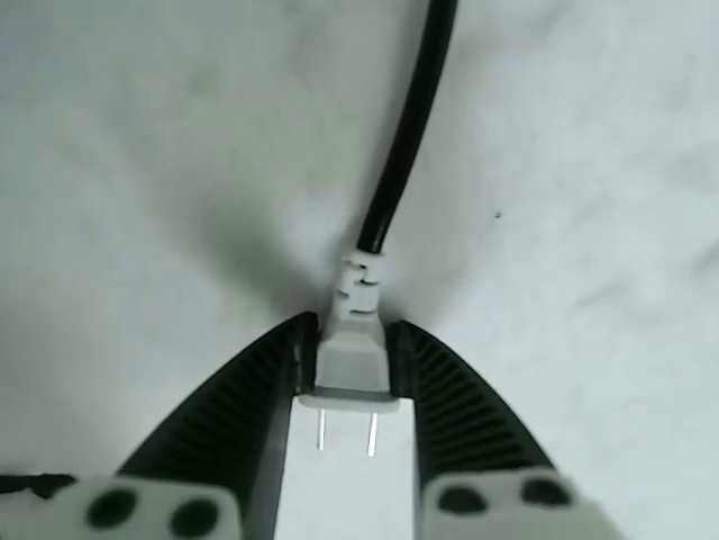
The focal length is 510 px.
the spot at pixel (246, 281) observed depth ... 12.5cm
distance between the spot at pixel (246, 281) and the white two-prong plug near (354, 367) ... 3.4cm
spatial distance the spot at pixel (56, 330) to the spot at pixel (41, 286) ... 1.4cm
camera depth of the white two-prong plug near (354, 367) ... 12.2cm
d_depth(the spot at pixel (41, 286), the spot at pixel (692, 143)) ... 2.5cm
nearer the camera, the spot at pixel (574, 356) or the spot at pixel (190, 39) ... The spot at pixel (190, 39)
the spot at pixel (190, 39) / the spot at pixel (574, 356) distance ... 11.4cm
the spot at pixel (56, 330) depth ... 13.6cm
